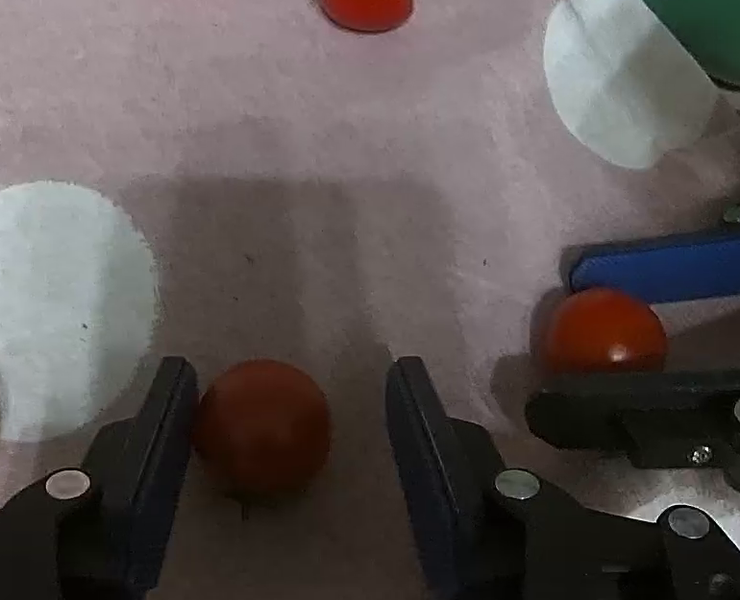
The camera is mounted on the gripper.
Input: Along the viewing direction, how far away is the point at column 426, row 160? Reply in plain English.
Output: I'd say 6.7 in.
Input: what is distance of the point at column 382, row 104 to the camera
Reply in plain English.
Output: Depth: 6.9 in.
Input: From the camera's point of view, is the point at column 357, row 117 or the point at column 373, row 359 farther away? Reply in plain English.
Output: I'd go with the point at column 357, row 117.
